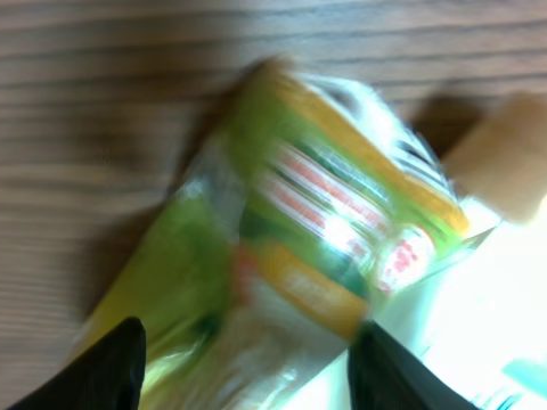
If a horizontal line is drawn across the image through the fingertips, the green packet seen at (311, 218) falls above it.
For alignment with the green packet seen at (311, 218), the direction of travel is right.
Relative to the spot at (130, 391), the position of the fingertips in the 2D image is higher.
